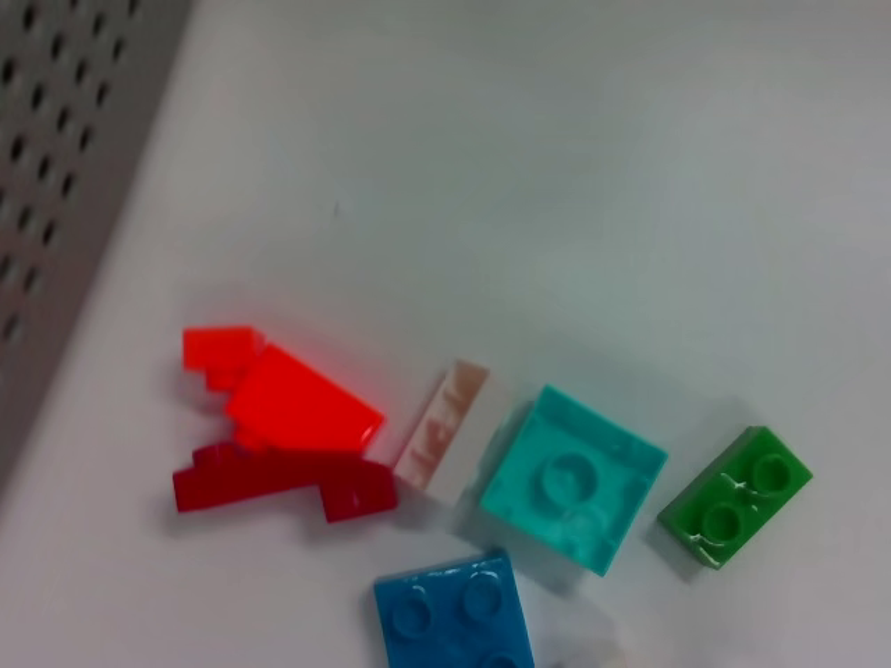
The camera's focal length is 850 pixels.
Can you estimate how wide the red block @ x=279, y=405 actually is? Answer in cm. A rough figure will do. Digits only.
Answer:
2
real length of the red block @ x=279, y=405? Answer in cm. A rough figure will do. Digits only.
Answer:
3
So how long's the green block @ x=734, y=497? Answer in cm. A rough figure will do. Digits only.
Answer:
3
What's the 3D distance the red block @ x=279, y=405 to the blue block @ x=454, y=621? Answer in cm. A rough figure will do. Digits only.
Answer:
6
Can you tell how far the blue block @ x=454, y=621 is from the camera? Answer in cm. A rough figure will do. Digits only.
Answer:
19
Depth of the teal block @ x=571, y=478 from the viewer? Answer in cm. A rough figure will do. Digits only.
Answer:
19
